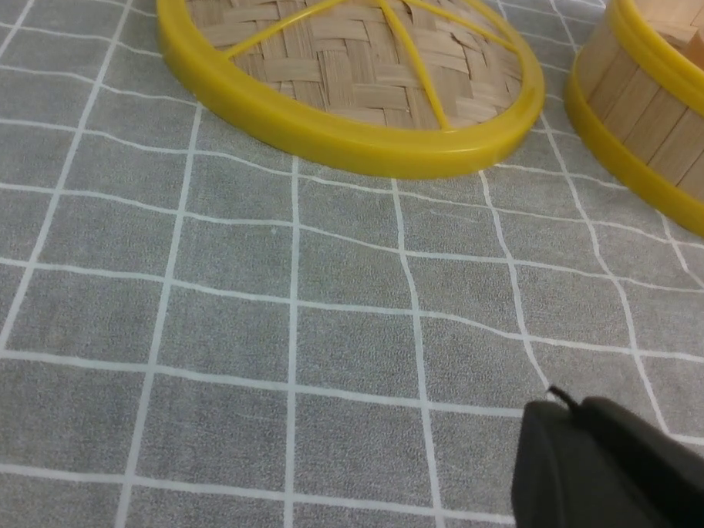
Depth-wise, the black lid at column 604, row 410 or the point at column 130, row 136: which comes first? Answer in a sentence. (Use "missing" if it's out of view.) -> missing
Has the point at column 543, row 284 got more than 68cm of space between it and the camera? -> nope
